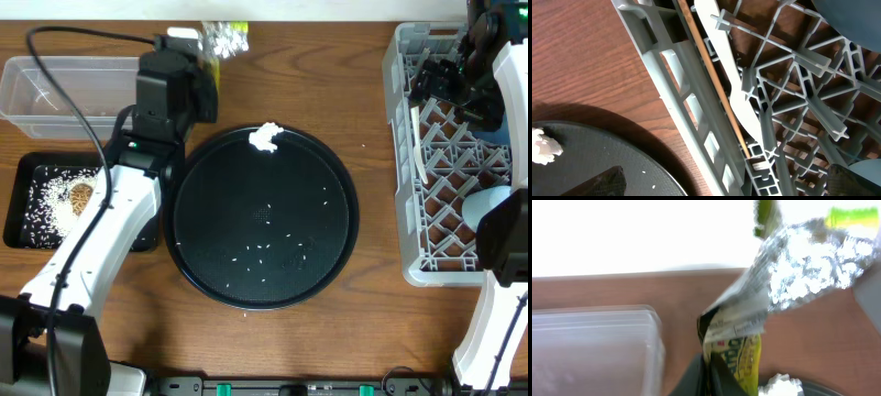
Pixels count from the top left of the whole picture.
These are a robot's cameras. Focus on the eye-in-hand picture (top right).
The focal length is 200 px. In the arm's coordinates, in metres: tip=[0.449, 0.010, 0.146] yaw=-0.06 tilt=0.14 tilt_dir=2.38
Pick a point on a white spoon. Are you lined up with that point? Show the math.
White spoon: pixel (742, 108)
Spot straight below the gripper: (738, 103)
Offset right in the image ≈ 0.004 m
Offset up in the image ≈ -0.007 m
Image right, in the arm's axes = (cos(yaw), sin(yaw)) = (cos(-0.06), sin(-0.06)) = (0.998, -0.060)
Image up, in the arm's axes = (-sin(yaw), cos(yaw)) = (0.060, 0.998)
Move = offset right × image right + offset up × image up = 0.004 × (0.998, -0.060) + (-0.007) × (0.060, 0.998) = (0.004, -0.007) m
New position = tip + move = (0.449, 0.010) + (0.004, -0.007) = (0.453, 0.003) m
Distance to move = √(0.004² + (-0.007)²) = 0.008 m
Lined up (within 0.02 m)? 0.008 < 0.02, so yes
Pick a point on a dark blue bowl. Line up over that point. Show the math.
Dark blue bowl: pixel (875, 24)
Spot straight below the gripper: (738, 103)
Offset right in the image ≈ 0.087 m
Offset up in the image ≈ 0.073 m
Image right, in the arm's axes = (cos(yaw), sin(yaw)) = (cos(-0.06), sin(-0.06)) = (0.998, -0.060)
Image up, in the arm's axes = (-sin(yaw), cos(yaw)) = (0.060, 0.998)
Move = offset right × image right + offset up × image up = 0.087 × (0.998, -0.060) + 0.073 × (0.060, 0.998) = (0.091, 0.068) m
New position = tip + move = (0.449, 0.010) + (0.091, 0.068) = (0.540, 0.078) m
Distance to move = √(0.091² + 0.068²) = 0.114 m
Already lined up (within 0.02 m)? 0.114 ≥ 0.02, so no
